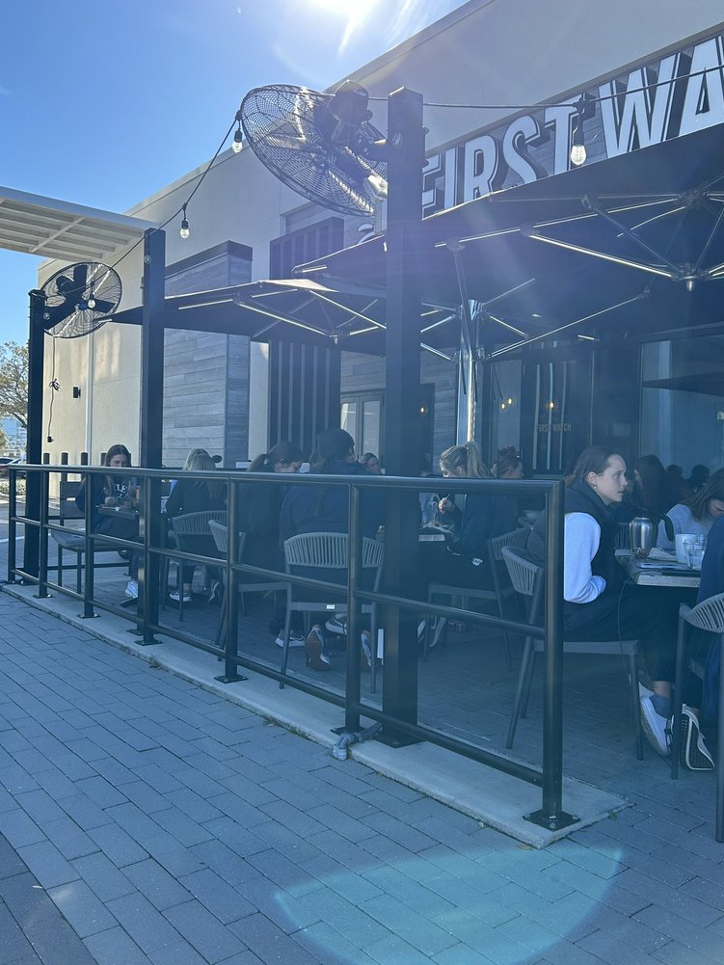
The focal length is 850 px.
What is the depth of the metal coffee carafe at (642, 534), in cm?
408.2
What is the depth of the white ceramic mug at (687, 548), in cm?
405.1
